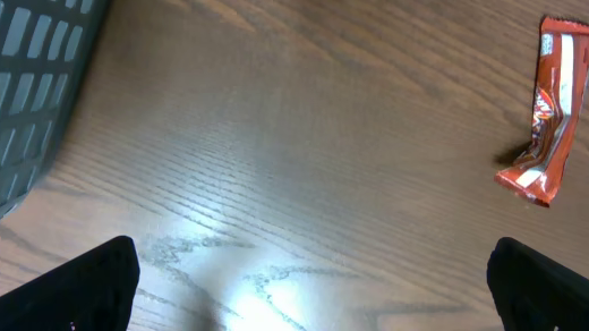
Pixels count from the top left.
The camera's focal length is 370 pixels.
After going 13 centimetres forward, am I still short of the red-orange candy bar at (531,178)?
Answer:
Yep
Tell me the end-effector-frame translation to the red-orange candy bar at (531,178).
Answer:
Right 19.2 centimetres, then down 10.7 centimetres, then forward 19.7 centimetres
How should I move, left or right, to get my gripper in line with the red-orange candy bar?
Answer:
right
